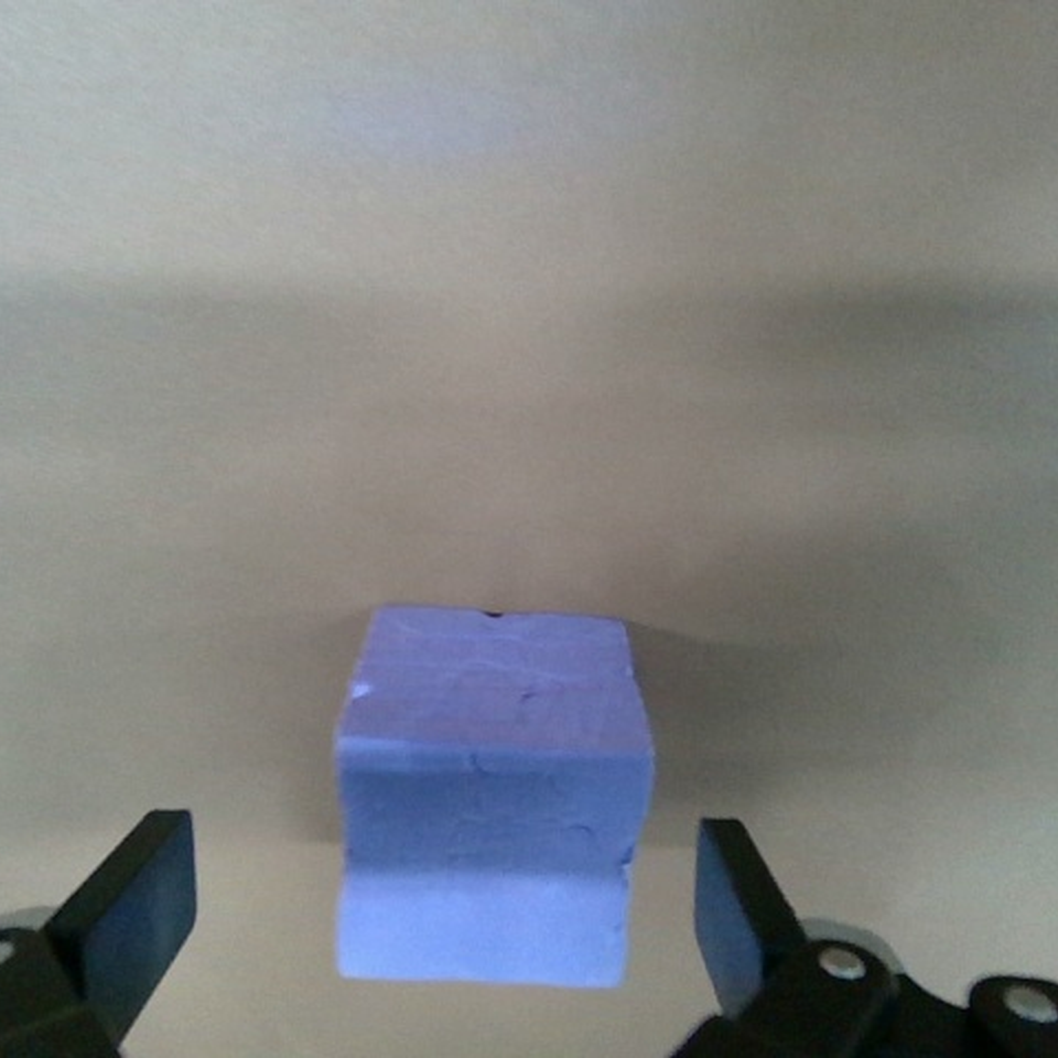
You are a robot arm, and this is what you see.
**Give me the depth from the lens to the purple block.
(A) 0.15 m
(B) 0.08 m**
A

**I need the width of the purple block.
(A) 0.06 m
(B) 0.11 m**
A

